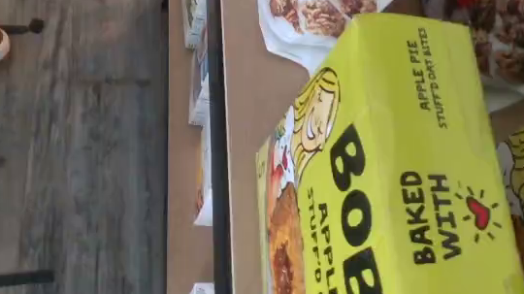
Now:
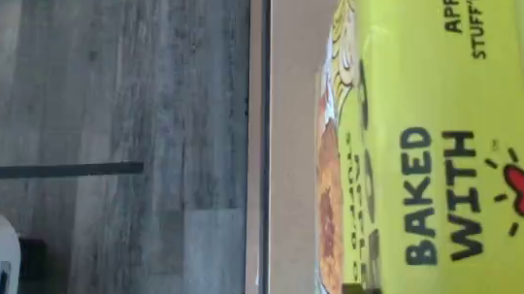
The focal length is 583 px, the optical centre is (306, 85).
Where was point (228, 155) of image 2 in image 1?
[145, 258]
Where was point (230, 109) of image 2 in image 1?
[147, 209]
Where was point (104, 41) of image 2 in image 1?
[14, 145]
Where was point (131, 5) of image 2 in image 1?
[44, 108]
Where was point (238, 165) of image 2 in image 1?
[155, 267]
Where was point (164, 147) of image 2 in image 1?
[76, 253]
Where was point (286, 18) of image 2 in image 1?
[240, 106]
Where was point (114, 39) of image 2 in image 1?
[25, 143]
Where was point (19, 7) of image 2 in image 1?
out of view
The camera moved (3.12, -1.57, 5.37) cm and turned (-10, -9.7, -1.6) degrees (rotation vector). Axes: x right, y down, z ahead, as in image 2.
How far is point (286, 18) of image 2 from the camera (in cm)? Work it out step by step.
Same point in image 1: (240, 106)
Lens distortion: small
Without the rotation = (240, 106) rotated by (10, 9.7, 1.6) degrees = (340, 3)
Shift in x = 340 - 286 = 54 px
Pixels from centre = 340 - 306 = 34 px
Depth = (focal length · move right - pixels from centre · move ahead) / shift = (583 · 3.12 - 34 · 5.37) / 54 = (1818.96 - 182.58) / 54 = 1636.38 / 54 = 30.3 cm
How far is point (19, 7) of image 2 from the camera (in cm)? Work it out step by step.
Same point in image 1: out of view, so can't triangulate
Depth ≈ 103.9 cm
